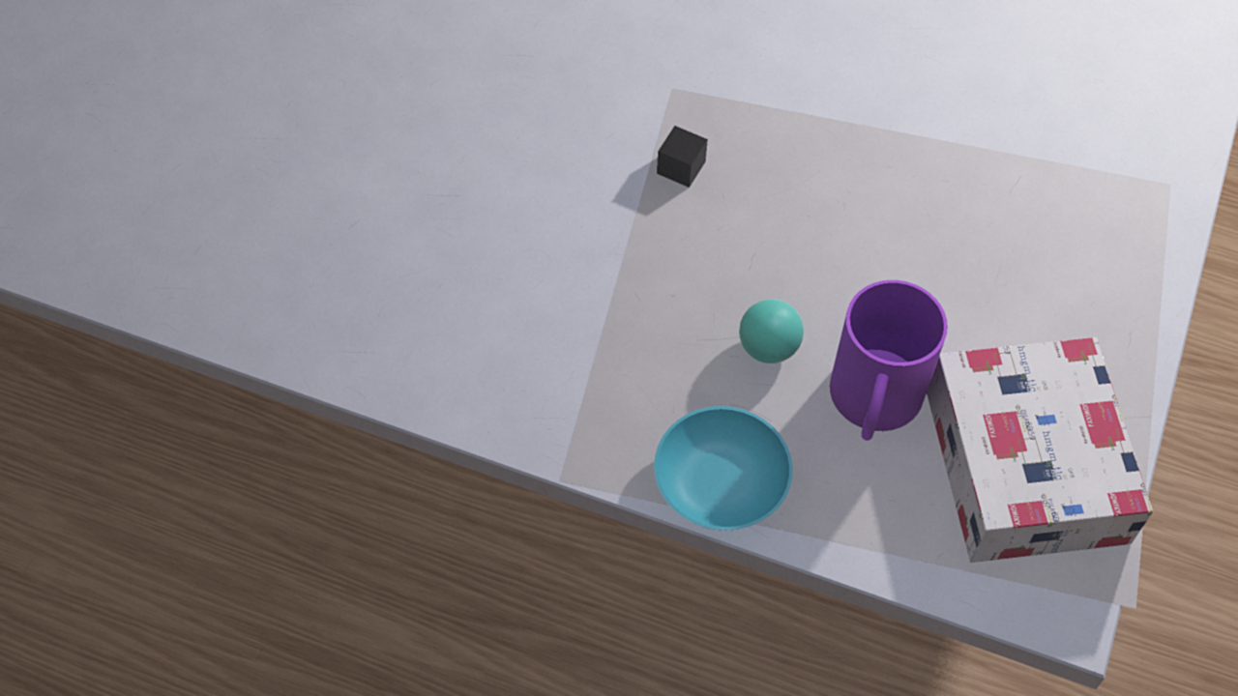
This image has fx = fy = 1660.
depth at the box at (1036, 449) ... 1.36 m
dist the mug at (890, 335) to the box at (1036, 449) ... 0.17 m
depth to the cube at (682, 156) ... 1.55 m
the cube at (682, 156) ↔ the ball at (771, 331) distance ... 0.22 m
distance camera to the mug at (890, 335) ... 1.46 m
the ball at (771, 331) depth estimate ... 1.43 m
